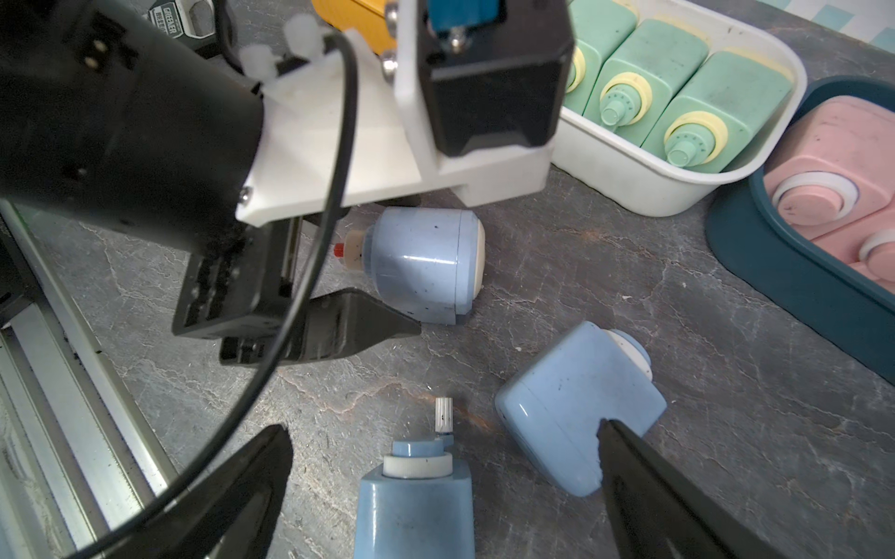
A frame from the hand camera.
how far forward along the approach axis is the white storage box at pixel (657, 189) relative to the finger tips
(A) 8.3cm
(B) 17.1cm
(B) 17.1cm
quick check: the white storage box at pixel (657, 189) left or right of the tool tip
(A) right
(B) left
(A) right
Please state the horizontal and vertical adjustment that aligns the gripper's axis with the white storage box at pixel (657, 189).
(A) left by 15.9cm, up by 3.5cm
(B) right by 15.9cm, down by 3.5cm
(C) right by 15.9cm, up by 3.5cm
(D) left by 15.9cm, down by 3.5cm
(C) right by 15.9cm, up by 3.5cm
